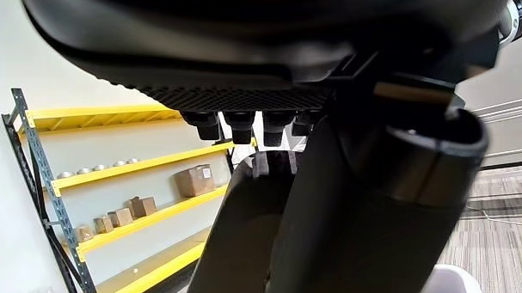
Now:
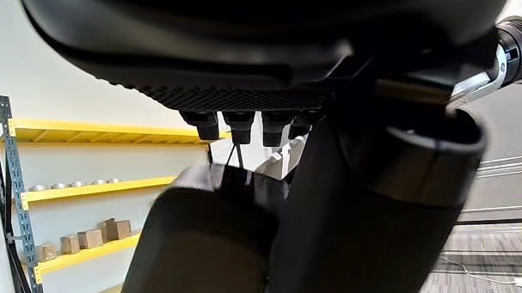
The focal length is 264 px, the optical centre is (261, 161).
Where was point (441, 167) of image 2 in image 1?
on the gripper
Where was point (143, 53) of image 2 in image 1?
on the gripper
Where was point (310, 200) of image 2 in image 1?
on the gripper
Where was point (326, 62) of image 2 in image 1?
on the gripper
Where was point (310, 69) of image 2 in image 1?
on the gripper
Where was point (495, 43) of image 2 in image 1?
on the gripper
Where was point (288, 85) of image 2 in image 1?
on the gripper
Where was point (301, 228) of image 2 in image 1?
on the gripper
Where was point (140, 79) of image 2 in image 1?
on the gripper
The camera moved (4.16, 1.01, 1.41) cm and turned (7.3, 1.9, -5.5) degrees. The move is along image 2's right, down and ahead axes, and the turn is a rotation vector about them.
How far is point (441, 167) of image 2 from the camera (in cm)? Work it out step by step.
Same point in image 1: it moves with the camera, so can't triangulate
Depth ≈ 5.2 cm
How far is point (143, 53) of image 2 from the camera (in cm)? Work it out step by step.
Same point in image 1: it moves with the camera, so can't triangulate
Depth ≈ 6.0 cm
